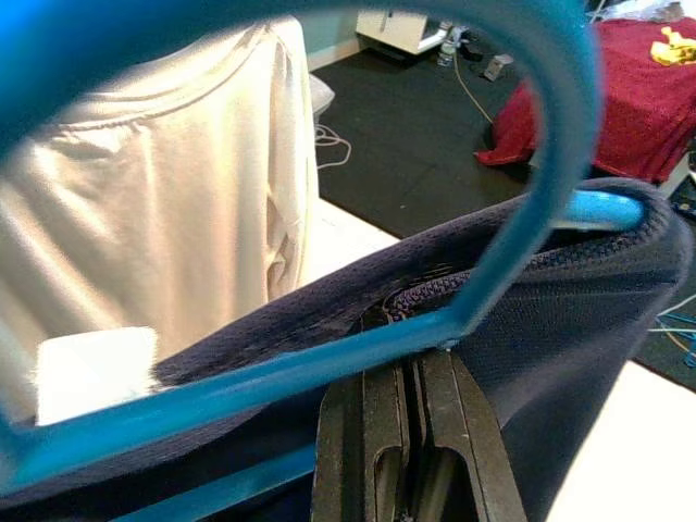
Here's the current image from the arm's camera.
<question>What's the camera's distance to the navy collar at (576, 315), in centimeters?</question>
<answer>Somewhere near 10.4 cm.</answer>
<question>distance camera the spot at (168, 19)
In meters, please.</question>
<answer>0.065 m or so.</answer>
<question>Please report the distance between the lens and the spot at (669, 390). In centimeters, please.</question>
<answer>I'd estimate 106.1 cm.</answer>
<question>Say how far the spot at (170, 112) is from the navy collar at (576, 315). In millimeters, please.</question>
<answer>approx 254 mm</answer>
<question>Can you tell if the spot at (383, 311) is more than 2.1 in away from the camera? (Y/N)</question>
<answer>Y.</answer>
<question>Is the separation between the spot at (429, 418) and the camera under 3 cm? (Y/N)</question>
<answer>N.</answer>
